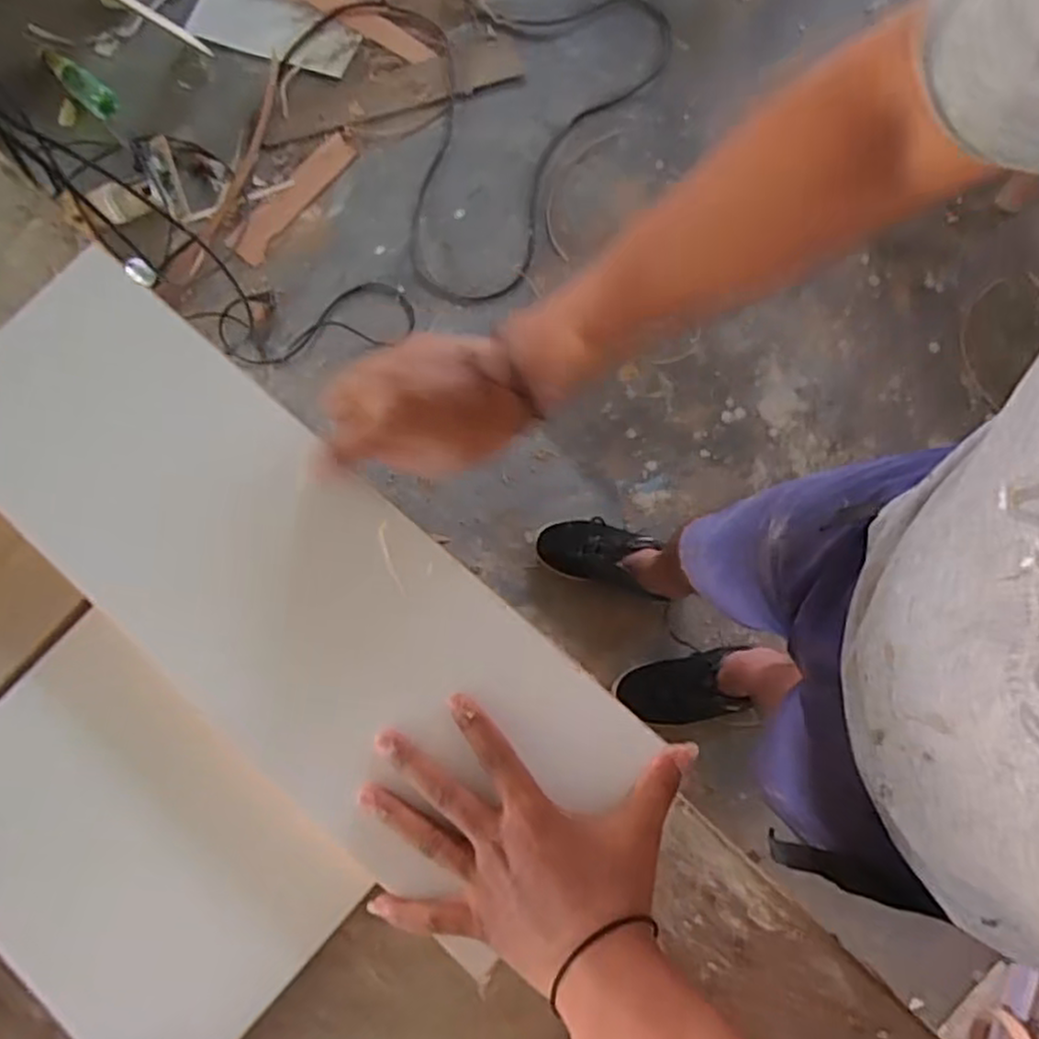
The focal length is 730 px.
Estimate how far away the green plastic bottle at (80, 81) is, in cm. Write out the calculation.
Opposite edges: (42, 54), (114, 114)
True span ≈ 19.1 cm
Apparent span = sqrt((114 - 42)^2 + (114 - 54)^2) = 94 px
Distance from the camera = focal length * true span / apparent span = 730 * 19.1 / 94 = 148.3 cm
